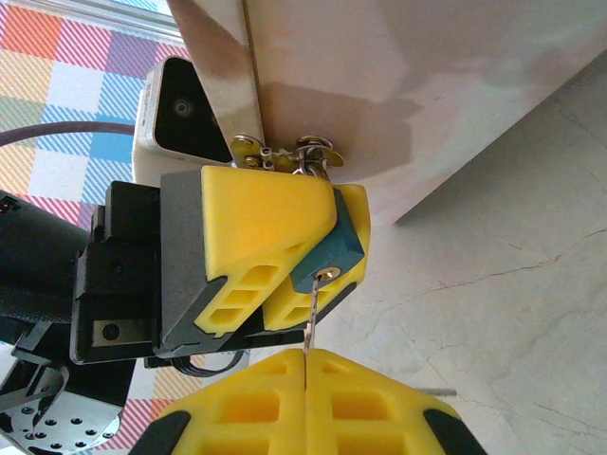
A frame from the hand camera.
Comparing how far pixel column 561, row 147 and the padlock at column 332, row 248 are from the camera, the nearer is the padlock at column 332, row 248.
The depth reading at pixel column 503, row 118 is 10.6 centimetres.
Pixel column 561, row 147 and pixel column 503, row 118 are 4.7 centimetres apart.
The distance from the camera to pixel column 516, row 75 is 8.7 centimetres.
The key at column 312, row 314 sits 12.0 centimetres from the camera.
